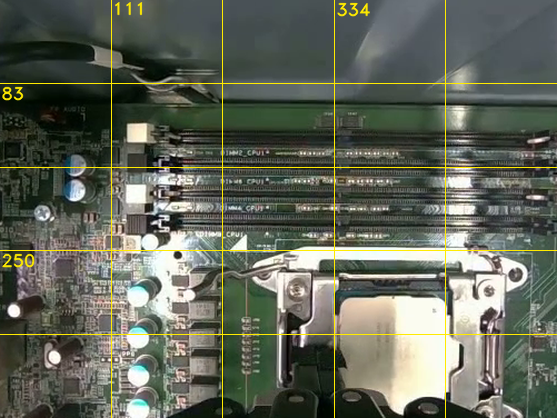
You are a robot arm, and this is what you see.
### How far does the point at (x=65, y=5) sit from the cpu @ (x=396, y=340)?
Around 14.3 cm.

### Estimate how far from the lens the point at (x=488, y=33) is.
About 9.5 cm.

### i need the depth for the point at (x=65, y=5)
Somewhere near 9.0 cm.

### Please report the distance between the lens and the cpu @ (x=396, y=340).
Its depth is about 15.9 cm.

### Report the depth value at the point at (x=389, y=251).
16.4 cm from the camera.

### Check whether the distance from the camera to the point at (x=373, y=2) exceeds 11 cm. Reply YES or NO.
NO.

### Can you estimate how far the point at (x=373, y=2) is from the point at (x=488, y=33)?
My estimate is 3.0 cm.

